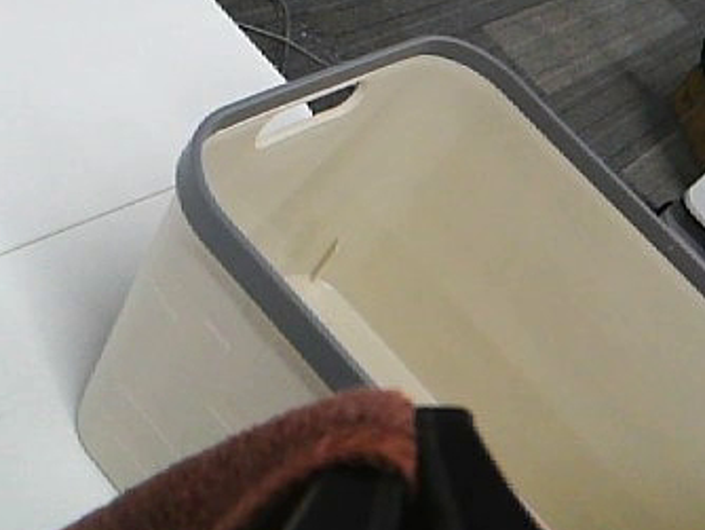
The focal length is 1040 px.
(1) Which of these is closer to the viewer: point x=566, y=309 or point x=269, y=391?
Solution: Point x=269, y=391.
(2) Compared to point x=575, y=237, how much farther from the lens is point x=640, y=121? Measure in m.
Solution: 2.028 m.
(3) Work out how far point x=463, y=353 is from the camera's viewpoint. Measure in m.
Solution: 0.678 m.
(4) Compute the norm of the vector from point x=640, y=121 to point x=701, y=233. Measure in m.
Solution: 0.594 m.
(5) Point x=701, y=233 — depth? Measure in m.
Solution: 2.120 m.
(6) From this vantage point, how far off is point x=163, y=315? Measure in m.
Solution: 0.477 m.
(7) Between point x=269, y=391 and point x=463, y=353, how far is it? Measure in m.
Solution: 0.256 m.
